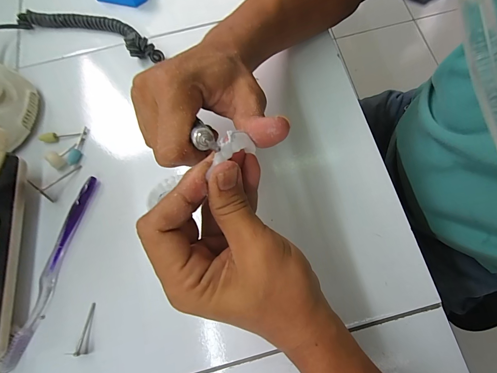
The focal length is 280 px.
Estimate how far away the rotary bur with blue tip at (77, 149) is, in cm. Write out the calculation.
Edges: (85, 127), (70, 166)
Real size ≈ 4.8 cm
Size in pixels = √((85 - 70)² + (166 - 127)²) = 42 px
Distance = focal length × real size / size in pixels = 280 × 4.8 / 42 = 32.0 cm
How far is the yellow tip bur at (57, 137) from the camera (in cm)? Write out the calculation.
Edges: (38, 139), (87, 134)
Real size ≈ 5.6 cm
Size in pixels = √((87 - 38)² + (139 - 134)²) = 49 px
Distance = focal length × real size / size in pixels = 280 × 5.6 / 49 = 32.0 cm
